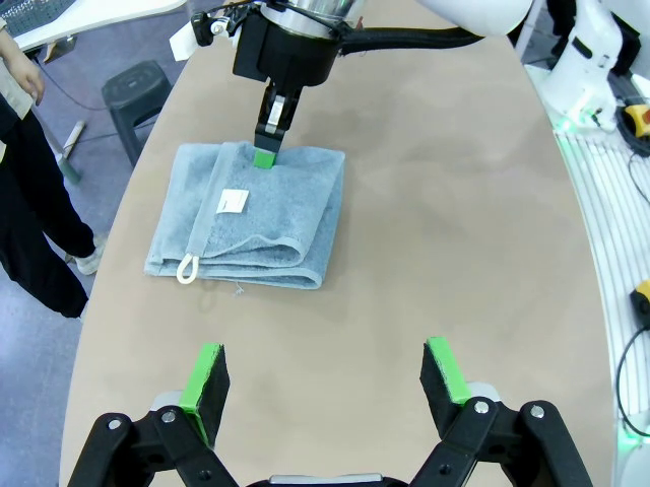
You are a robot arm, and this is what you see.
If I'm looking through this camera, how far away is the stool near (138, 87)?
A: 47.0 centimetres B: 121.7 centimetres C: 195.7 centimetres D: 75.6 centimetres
B: 121.7 centimetres
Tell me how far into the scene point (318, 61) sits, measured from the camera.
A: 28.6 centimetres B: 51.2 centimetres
A: 28.6 centimetres
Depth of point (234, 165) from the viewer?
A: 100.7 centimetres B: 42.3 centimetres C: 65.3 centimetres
B: 42.3 centimetres
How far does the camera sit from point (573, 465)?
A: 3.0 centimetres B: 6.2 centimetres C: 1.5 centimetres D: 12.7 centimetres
B: 6.2 centimetres
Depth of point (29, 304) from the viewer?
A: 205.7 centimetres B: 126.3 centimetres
B: 126.3 centimetres
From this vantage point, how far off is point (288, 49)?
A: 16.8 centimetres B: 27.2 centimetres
B: 27.2 centimetres
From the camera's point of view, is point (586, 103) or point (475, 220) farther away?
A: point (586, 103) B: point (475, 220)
A: point (586, 103)
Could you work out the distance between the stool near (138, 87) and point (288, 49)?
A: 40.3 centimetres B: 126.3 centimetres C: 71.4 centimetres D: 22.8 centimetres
B: 126.3 centimetres
